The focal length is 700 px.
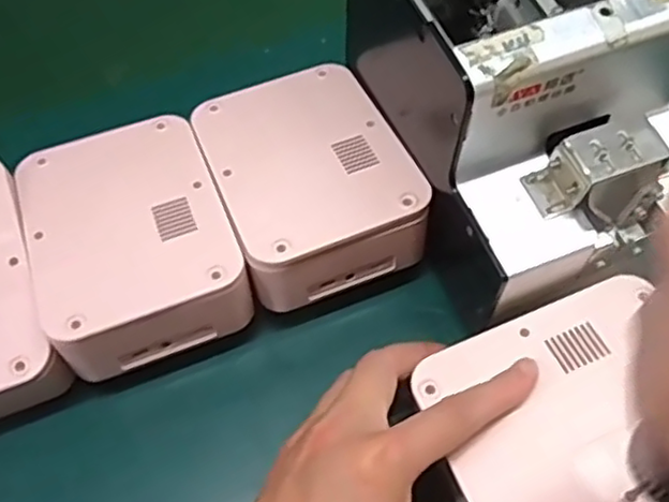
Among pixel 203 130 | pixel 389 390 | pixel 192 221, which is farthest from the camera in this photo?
pixel 203 130

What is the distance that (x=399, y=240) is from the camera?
362 mm

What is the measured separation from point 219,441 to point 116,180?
148 millimetres

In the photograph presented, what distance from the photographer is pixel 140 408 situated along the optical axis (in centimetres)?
37.9

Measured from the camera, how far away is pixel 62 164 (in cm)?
38.1

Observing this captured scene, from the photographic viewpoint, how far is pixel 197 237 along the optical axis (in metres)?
0.349

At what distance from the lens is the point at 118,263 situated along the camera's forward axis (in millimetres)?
343

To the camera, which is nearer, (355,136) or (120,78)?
(355,136)

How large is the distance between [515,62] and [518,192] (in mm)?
68

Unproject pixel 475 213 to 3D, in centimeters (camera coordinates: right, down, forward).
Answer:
(6.6, -1.7, 32.8)

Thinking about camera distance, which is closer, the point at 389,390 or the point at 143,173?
the point at 389,390

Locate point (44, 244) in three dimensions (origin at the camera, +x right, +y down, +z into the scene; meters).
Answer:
(-0.145, -0.003, 0.351)

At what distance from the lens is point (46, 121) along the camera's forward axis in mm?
487

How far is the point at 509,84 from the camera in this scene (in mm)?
285

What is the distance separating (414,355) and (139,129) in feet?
0.652

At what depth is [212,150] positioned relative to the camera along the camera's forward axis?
0.382m

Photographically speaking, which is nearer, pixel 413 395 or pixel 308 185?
pixel 413 395

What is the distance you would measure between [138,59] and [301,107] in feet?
0.576

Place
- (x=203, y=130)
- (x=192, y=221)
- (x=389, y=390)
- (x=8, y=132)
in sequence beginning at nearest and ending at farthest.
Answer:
(x=389, y=390)
(x=192, y=221)
(x=203, y=130)
(x=8, y=132)

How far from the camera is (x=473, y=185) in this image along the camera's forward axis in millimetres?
333

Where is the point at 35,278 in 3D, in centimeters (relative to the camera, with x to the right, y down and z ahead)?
(-14.4, 1.3, 34.0)

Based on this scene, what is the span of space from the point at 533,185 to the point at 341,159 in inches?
3.90

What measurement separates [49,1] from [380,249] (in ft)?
1.379
